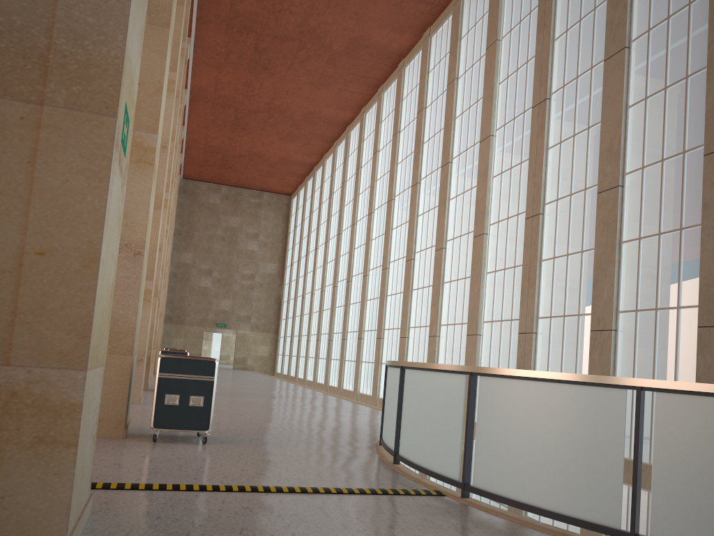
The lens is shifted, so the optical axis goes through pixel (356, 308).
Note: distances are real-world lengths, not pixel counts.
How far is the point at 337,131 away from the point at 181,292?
23488 millimetres

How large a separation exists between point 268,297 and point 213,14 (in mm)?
33105

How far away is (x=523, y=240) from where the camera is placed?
1879cm

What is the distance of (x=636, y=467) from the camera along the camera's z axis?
246 inches

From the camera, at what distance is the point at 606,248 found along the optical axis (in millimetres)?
15136

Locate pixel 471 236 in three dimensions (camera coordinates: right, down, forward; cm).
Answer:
(417, -264, 2256)

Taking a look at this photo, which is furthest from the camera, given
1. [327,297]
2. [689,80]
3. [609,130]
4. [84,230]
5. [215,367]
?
[327,297]

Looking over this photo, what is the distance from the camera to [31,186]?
15.9 ft

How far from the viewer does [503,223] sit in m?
20.4

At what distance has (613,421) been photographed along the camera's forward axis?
6524mm

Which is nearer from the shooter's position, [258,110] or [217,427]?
[217,427]

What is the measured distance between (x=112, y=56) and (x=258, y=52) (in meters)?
29.7

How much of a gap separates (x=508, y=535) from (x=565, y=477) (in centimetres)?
94

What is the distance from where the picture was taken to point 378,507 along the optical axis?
733 centimetres

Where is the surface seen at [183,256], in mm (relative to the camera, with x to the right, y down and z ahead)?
(-16127, -4836, 57427)

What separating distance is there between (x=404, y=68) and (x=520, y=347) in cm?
1909

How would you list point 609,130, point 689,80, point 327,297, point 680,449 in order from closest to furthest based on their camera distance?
point 680,449, point 689,80, point 609,130, point 327,297

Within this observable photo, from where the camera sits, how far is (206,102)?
39521mm

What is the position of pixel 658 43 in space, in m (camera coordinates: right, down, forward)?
(7.02, -6.16, 14.36)

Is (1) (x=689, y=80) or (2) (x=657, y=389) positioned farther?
(1) (x=689, y=80)

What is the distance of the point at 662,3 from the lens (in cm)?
1436

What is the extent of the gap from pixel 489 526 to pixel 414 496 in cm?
145

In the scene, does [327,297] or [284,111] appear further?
[327,297]
